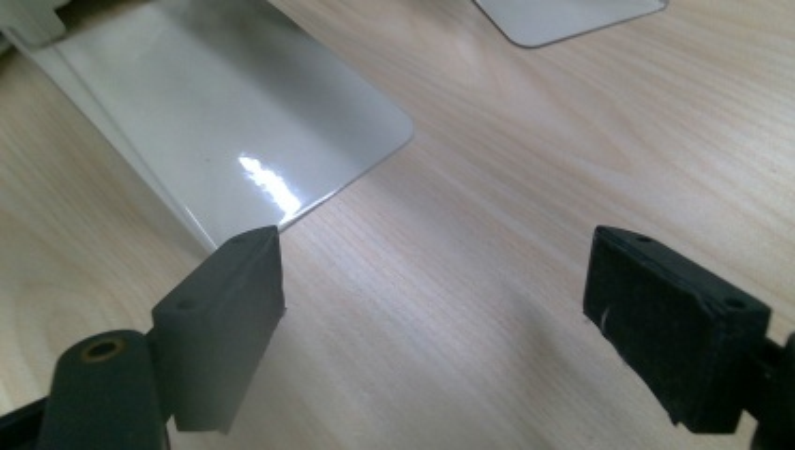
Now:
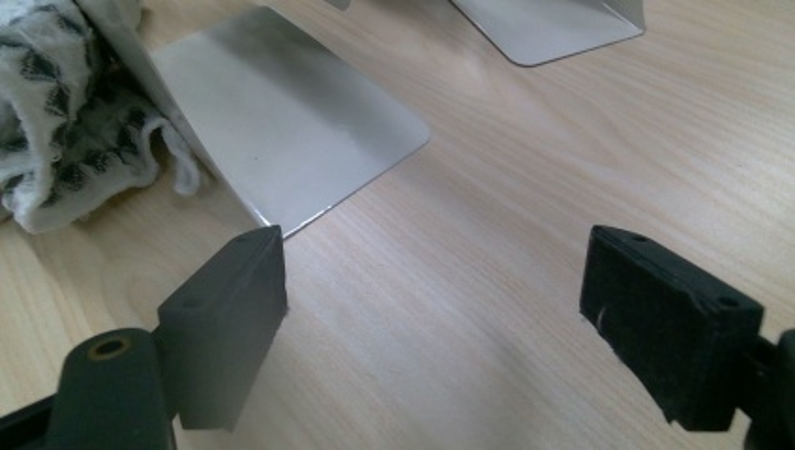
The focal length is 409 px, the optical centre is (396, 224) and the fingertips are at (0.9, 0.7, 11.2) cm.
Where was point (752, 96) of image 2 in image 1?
[788, 84]
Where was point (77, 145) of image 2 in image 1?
out of view
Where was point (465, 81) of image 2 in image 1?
[457, 65]
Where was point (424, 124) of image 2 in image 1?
[407, 119]
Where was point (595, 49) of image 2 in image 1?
[609, 27]
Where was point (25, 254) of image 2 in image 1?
out of view
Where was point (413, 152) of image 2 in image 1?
[392, 153]
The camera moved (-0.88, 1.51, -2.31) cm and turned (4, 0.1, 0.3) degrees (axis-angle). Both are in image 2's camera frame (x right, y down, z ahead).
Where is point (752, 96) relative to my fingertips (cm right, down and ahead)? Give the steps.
Same point in image 1: (788, 84)
Lens distortion: small, but the parallax is too slight for a reliable depth
Estimated depth ≈ 19.9 cm
Right of the camera ≈ 17.5 cm
Down from the camera ≈ -6.3 cm
From the fingertips = (right, down, depth) − fingertips = (17.5, -6.3, 19.9) − (0.9, 0.7, 11.2) = (16.6, -7.0, 8.7) cm
Between the fingers? no
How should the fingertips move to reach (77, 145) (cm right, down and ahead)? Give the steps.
Same point in image 1: out of view, so can't triangulate
Estimated depth ≈ 15.2 cm
Right of the camera ≈ -12.0 cm
Down from the camera ≈ -3.0 cm
From the fingertips = (right, down, depth) − fingertips = (-12.0, -3.0, 15.2) − (0.9, 0.7, 11.2) = (-12.9, -3.7, 4.0) cm
Between the fingers? no
